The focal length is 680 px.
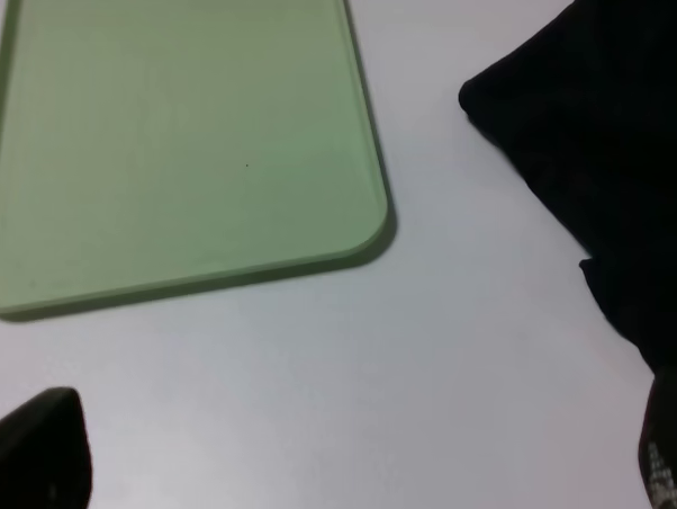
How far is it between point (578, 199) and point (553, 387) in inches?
4.23

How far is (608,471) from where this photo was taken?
0.328 meters

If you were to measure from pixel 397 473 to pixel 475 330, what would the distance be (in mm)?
87

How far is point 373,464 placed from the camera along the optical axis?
33.8cm

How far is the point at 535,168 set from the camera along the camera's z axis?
15.55 inches

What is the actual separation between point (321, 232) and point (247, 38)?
17.2 centimetres

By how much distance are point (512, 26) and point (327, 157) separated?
0.555ft

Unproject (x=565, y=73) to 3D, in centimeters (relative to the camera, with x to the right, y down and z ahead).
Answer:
(13.8, -11.0, 42.1)

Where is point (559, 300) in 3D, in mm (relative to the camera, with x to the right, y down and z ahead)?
(120, 25, 375)

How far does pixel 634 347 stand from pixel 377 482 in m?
0.150

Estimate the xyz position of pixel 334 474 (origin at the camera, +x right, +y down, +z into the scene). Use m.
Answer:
(-0.002, 0.108, 0.337)

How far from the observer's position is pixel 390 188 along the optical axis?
421 mm

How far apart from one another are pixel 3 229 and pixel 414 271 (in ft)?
0.831

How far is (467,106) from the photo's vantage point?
0.437 meters

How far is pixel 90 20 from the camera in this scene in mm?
512

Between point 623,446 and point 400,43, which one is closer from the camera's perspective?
point 623,446

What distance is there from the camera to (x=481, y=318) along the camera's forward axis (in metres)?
0.373

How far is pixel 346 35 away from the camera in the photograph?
0.473 m

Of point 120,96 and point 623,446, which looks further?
point 120,96

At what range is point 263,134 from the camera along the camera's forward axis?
443mm

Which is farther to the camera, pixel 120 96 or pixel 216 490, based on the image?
pixel 120 96
